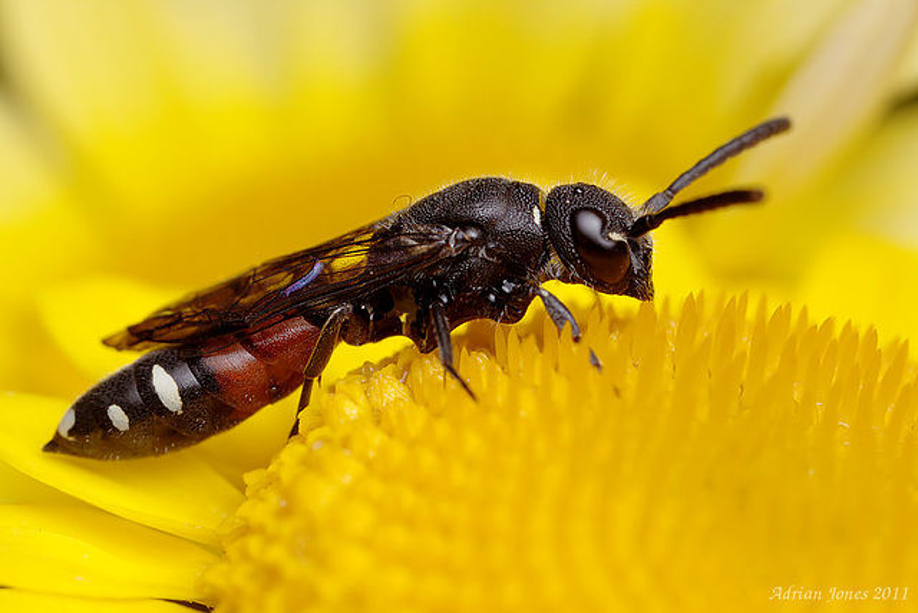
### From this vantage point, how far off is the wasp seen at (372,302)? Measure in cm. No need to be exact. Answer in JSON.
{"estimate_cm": 3}

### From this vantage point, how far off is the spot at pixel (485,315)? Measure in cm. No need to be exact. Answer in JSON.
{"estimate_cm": 3}

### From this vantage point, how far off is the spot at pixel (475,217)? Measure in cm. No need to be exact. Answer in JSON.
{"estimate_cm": 3}

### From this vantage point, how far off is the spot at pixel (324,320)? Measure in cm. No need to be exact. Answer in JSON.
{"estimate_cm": 3}

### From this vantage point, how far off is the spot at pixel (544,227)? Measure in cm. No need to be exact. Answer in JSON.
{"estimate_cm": 3}

